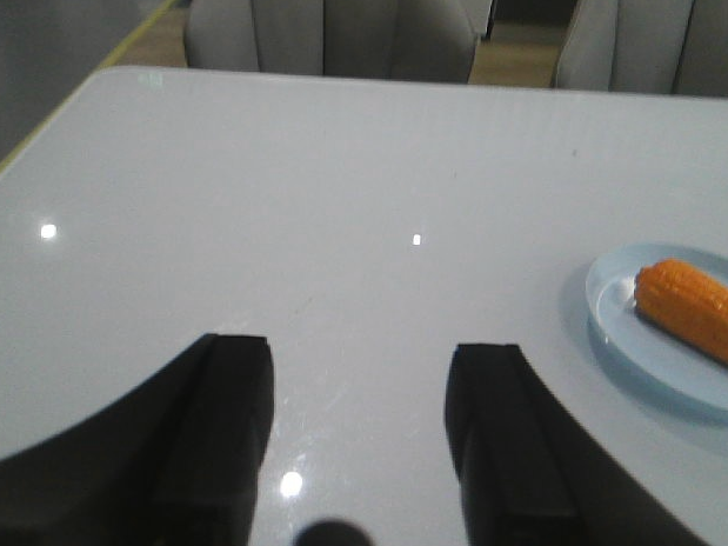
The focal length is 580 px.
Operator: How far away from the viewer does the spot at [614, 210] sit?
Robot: The camera is 23.5 in from the spot at [614, 210].
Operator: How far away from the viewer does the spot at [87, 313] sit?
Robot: The camera is 17.6 in from the spot at [87, 313].
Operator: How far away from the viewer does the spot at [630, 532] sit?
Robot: The camera is 2.7 in from the spot at [630, 532].
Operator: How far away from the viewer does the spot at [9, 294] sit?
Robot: The camera is 18.1 in from the spot at [9, 294].
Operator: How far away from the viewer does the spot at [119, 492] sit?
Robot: The camera is 2.8 in from the spot at [119, 492].
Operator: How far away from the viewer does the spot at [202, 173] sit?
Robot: The camera is 24.2 in from the spot at [202, 173].
